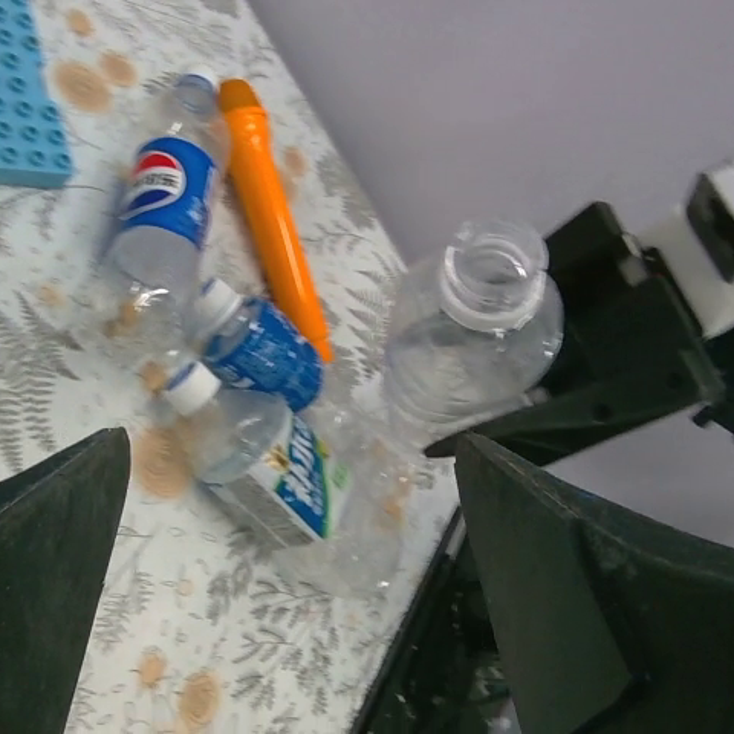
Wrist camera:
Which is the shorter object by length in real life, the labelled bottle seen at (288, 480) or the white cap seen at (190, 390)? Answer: the white cap
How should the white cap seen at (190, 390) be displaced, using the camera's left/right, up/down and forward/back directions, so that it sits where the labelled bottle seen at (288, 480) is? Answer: 57 millimetres right; 54 millimetres down; 8 millimetres forward
